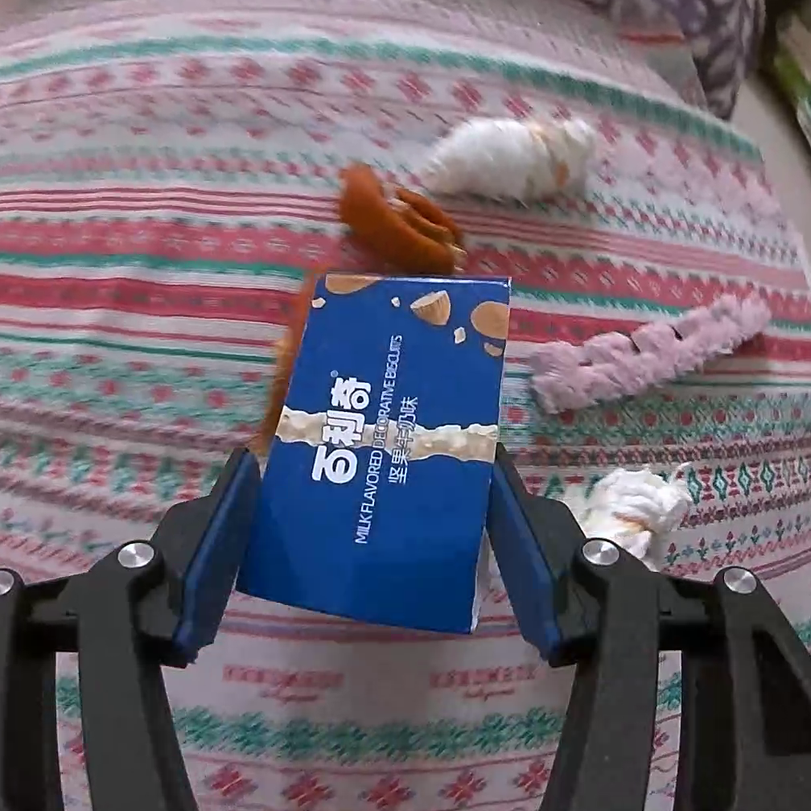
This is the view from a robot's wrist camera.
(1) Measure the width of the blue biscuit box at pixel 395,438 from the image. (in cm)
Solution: around 5.4 cm
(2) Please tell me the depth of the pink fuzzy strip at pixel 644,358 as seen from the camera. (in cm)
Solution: around 18.0 cm
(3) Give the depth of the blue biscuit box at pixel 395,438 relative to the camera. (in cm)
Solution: around 11.3 cm
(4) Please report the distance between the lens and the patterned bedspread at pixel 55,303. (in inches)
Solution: around 6.9 in
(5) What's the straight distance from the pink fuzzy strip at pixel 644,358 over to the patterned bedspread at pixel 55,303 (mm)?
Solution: around 243 mm
